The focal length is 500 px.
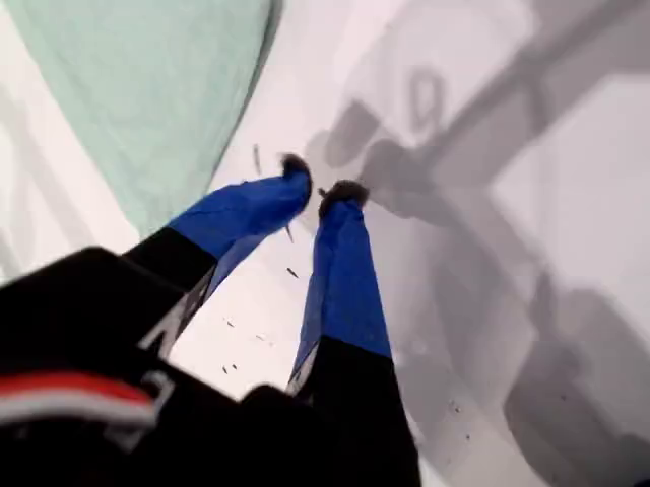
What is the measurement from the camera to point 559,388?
0.500 feet
